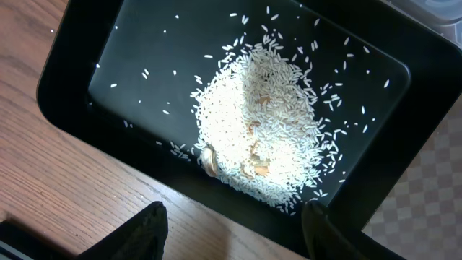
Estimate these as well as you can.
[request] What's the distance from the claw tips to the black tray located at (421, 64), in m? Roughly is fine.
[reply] approximately 0.20 m
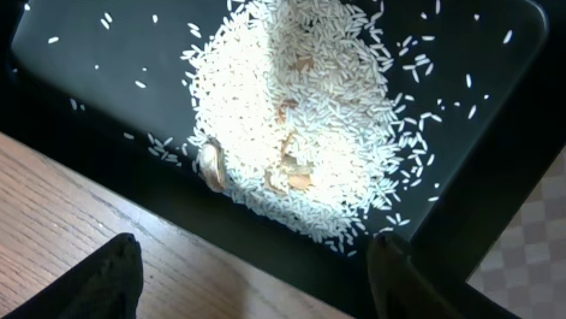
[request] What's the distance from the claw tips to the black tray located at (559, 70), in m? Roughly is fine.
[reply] approximately 0.18 m
